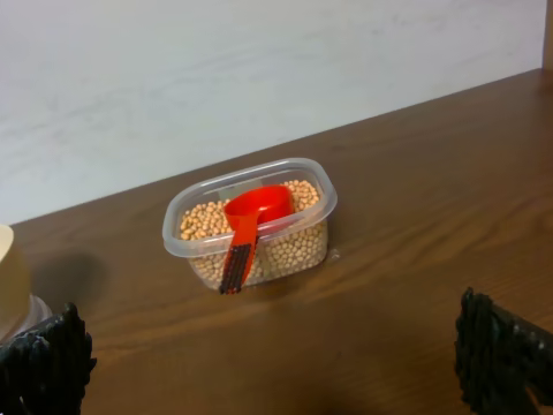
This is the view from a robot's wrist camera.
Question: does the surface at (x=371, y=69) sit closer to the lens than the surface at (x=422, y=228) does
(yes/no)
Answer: No.

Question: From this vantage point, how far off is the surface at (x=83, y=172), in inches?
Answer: 22.8 inches.

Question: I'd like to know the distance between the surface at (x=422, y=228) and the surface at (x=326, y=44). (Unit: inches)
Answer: 12.8 inches.

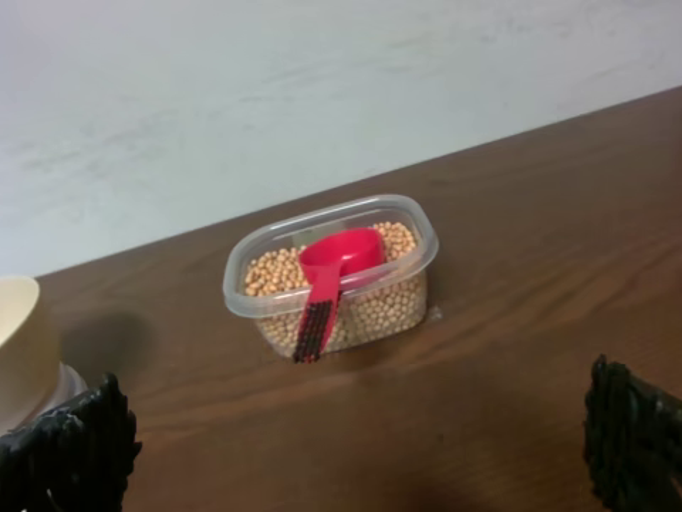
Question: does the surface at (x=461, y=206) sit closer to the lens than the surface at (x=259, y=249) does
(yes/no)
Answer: No.

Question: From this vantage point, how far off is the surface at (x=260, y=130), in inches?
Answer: 22.2 inches.

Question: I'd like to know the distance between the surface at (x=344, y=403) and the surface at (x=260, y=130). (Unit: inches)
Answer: 14.6 inches.

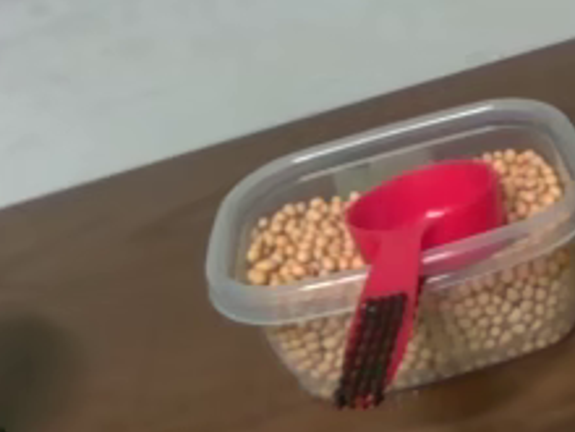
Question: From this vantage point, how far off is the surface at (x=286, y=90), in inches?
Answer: 24.0 inches.

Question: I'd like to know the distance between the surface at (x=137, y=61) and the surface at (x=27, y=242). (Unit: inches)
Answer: 5.5 inches.

